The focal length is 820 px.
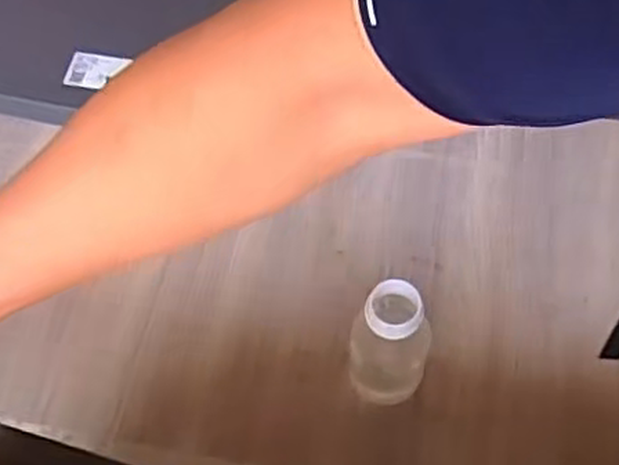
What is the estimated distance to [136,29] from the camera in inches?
43.69

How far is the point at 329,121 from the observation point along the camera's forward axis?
0.315 m

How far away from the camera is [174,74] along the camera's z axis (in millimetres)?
308

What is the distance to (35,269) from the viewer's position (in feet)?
1.211

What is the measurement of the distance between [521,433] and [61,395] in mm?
372

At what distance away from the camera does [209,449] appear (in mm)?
670

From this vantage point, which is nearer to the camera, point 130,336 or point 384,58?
point 384,58

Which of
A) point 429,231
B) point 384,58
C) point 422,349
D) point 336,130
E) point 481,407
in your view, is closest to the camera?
point 384,58

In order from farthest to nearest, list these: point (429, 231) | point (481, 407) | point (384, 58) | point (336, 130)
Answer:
point (429, 231), point (481, 407), point (336, 130), point (384, 58)

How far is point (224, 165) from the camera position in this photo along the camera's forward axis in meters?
0.329

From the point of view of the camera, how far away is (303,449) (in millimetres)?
671

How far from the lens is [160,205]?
1.126 feet

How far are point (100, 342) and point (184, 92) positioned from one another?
439 millimetres

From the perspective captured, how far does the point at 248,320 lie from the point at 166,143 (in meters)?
0.403

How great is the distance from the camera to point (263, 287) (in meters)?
0.722

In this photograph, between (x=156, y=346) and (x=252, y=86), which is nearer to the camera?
(x=252, y=86)

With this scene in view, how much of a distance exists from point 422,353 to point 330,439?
0.120 m

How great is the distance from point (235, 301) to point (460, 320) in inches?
7.61

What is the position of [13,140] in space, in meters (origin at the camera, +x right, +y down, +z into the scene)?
(-0.283, -0.089, 0.817)

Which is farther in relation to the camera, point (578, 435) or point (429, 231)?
point (429, 231)

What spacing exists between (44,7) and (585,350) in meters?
0.811

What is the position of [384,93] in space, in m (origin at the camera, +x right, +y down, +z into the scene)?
(0.028, -0.052, 0.305)

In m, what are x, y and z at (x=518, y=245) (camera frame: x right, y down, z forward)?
(0.195, 0.012, 0.756)
